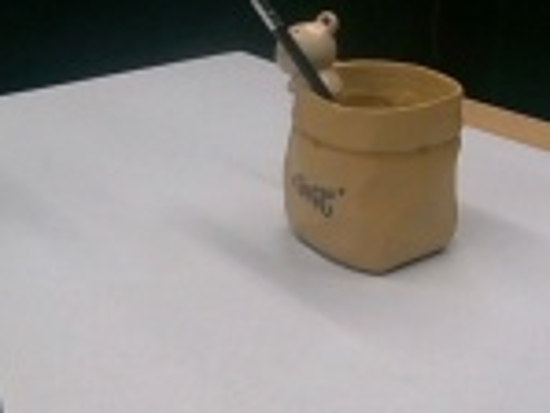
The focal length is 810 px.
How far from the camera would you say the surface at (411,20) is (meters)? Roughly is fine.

1.58 meters

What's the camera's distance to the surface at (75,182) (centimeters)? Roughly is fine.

47 centimeters

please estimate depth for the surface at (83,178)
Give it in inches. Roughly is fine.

19 inches

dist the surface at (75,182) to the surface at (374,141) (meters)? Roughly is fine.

0.21 meters

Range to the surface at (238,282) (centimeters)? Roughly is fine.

36 centimeters

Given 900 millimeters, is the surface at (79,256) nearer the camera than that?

yes

